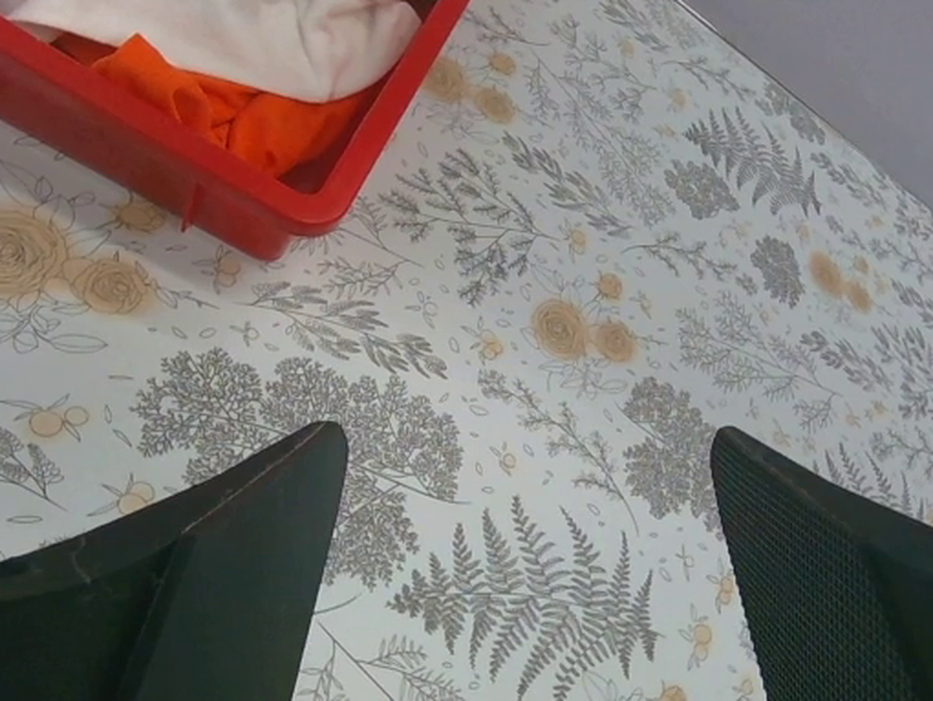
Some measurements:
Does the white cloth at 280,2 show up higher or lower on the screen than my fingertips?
higher
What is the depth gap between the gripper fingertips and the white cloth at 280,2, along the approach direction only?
roughly 0.286 meters
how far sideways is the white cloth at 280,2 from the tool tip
left by 0.126 meters
